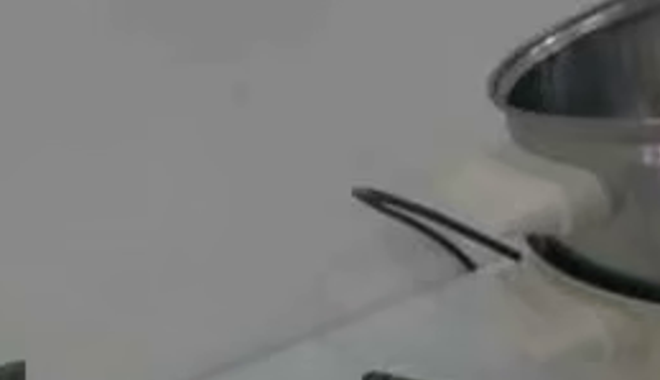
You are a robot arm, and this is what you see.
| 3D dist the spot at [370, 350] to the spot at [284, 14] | 10.8 inches |
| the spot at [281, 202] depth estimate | 27.2 inches |
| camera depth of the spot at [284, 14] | 25.9 inches |
